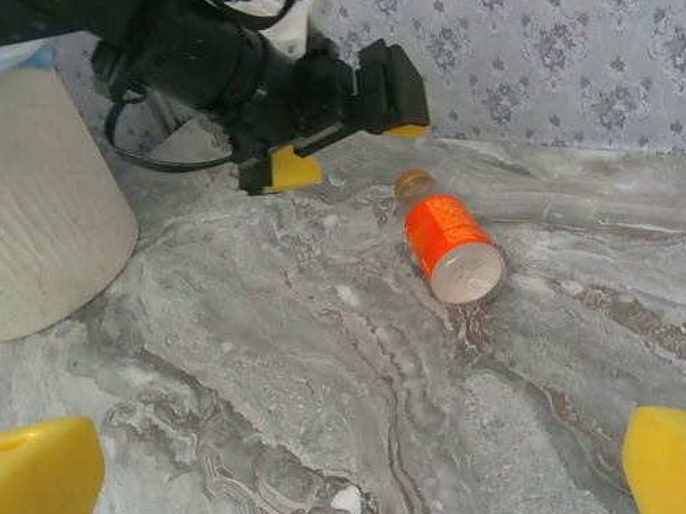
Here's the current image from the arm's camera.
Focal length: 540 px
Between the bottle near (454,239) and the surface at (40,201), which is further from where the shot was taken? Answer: surface at (40,201)
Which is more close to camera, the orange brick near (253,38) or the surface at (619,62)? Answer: Not in frame
